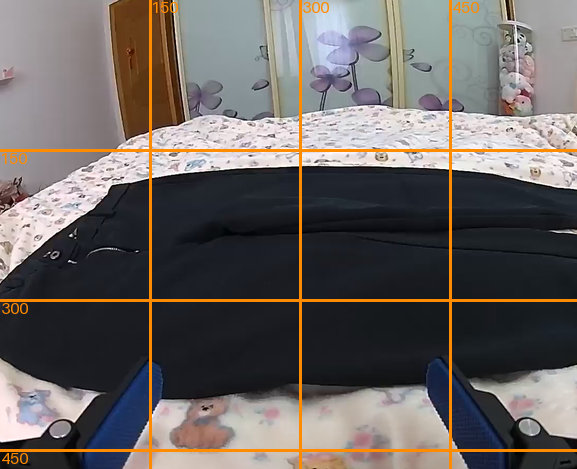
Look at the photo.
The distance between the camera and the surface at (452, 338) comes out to 0.5 ft.
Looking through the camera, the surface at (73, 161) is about 7.8 ft away.
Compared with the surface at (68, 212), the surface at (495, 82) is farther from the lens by 4.1 ft.
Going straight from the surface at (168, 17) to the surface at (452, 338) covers 8.9 ft.
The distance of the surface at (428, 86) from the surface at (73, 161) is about 9.6 ft.
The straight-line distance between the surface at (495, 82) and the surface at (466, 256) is 7.5 ft.
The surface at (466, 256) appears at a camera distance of 0.8 ft.
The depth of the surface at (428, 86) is 6.2 ft.
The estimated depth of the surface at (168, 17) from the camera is 6.4 ft.
